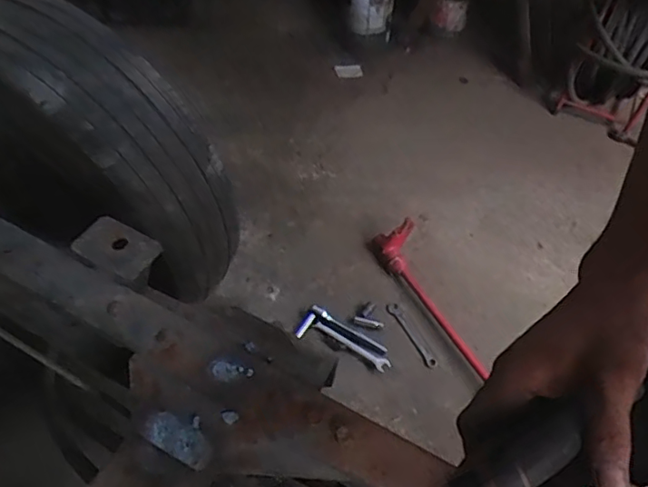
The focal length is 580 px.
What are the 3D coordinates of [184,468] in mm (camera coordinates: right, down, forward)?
(-104, 167, 430)

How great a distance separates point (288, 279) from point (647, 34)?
1.159 m

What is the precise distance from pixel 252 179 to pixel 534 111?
87.9 centimetres

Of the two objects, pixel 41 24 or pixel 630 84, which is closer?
pixel 41 24

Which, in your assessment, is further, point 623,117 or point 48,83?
point 623,117

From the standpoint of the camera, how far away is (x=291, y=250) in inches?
52.42

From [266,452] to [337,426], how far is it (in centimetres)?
5.8

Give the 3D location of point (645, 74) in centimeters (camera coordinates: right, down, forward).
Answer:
(86.0, -45.0, 154.3)

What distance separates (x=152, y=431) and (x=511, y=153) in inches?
55.91

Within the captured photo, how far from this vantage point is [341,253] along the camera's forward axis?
1336 millimetres

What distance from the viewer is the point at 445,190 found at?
1.513m

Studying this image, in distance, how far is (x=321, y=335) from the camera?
1201 mm

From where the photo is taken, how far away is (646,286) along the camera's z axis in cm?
35.9

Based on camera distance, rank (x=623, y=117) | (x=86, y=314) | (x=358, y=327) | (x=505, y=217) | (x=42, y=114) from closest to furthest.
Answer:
1. (x=86, y=314)
2. (x=42, y=114)
3. (x=358, y=327)
4. (x=505, y=217)
5. (x=623, y=117)

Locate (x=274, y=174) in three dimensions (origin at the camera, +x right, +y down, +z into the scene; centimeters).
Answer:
(-12.8, -17.7, 149.4)

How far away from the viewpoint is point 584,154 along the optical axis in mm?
1567

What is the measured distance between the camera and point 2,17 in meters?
0.719

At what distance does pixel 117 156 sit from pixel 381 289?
28.33 inches

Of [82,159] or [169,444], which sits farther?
[82,159]

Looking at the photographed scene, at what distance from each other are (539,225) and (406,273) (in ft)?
1.308

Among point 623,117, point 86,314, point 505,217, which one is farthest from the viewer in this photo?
point 623,117

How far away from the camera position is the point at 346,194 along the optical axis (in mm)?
1471

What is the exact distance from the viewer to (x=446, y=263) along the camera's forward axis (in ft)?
4.463
